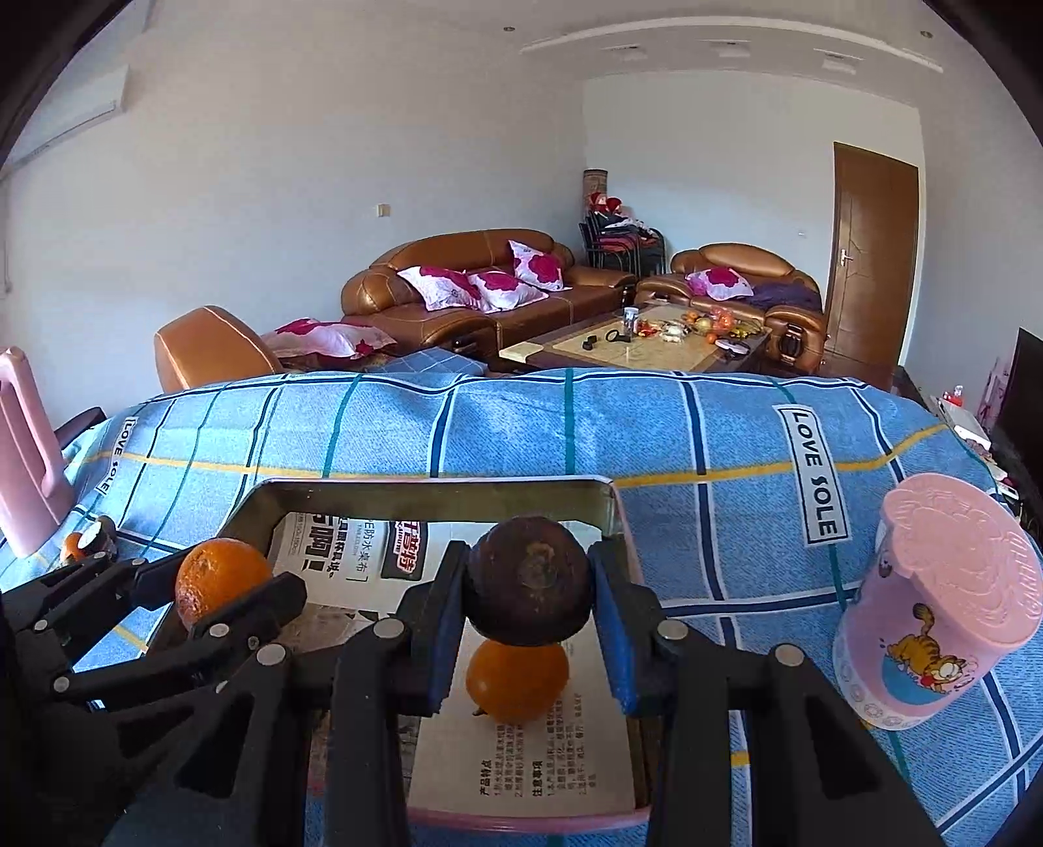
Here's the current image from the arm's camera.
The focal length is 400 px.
Q: Measured side to side, is the dark brown round fruit larger than 7 cm? Reply YES or NO.
A: NO
Q: Which is the far one, the dark brown round fruit or the small orange?
A: the small orange
